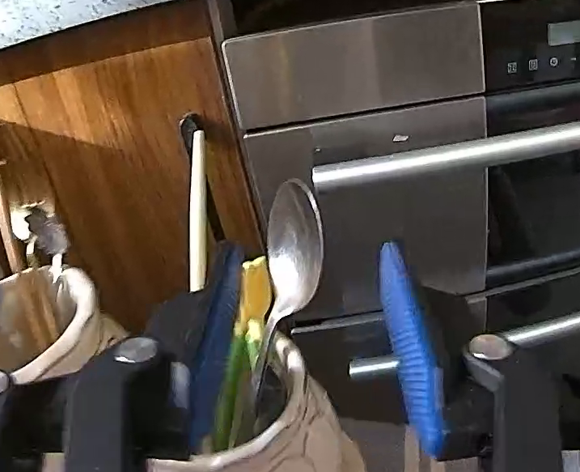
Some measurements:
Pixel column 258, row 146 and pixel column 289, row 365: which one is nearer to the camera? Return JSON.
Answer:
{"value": "pixel column 289, row 365"}
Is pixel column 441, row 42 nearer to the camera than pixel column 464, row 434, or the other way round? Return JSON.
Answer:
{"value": "pixel column 464, row 434"}
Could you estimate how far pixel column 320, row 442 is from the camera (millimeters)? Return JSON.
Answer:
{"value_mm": 205}
